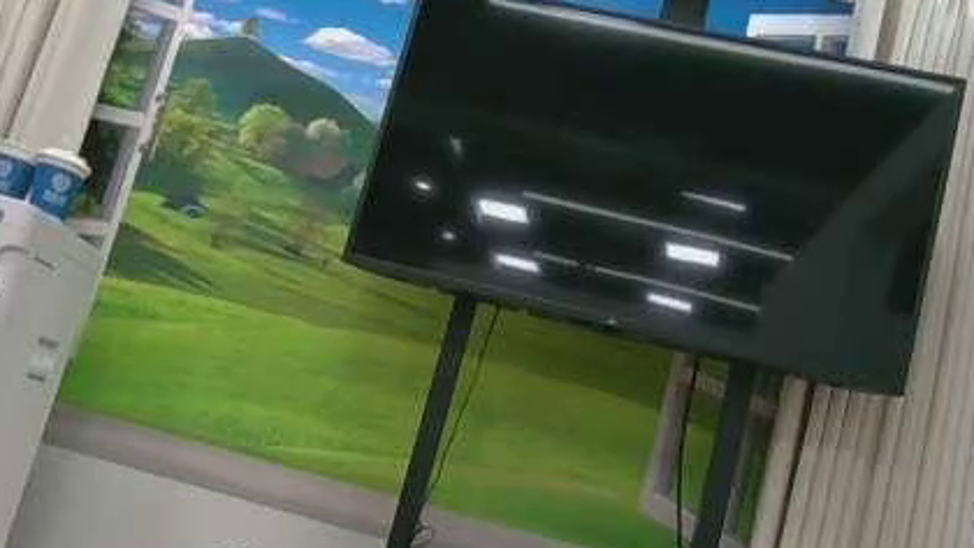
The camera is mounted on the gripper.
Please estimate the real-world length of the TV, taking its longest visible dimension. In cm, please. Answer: 94
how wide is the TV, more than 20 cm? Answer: Yes.
